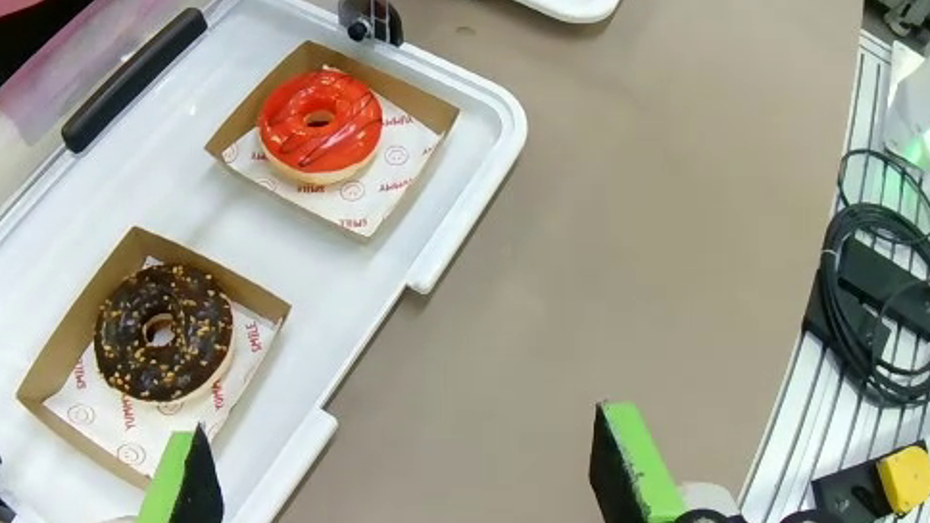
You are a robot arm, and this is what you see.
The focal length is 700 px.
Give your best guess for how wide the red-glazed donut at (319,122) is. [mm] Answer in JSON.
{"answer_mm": 87}
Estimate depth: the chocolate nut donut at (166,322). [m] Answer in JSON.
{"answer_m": 0.420}
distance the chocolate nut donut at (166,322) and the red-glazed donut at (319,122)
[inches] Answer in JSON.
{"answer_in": 7.2}
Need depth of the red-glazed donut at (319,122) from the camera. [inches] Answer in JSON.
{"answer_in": 19.8}
